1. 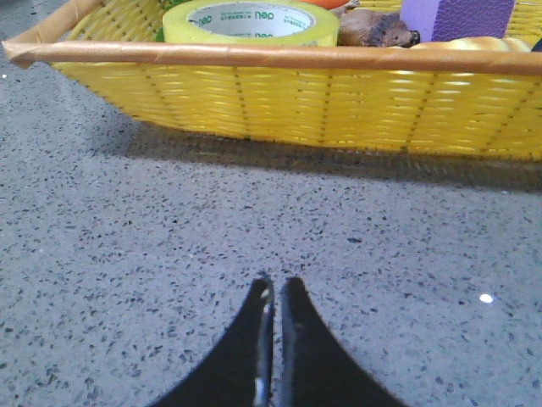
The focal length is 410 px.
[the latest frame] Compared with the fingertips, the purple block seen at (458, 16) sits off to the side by one hundred thirty-seven millimetres right.
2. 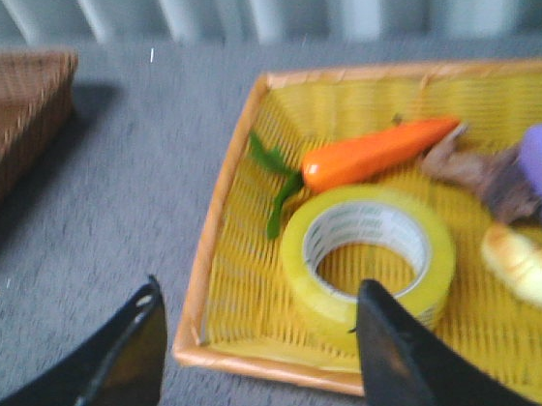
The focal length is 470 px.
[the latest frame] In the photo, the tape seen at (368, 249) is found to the right of the gripper.
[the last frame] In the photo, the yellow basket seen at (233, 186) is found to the left of the gripper.
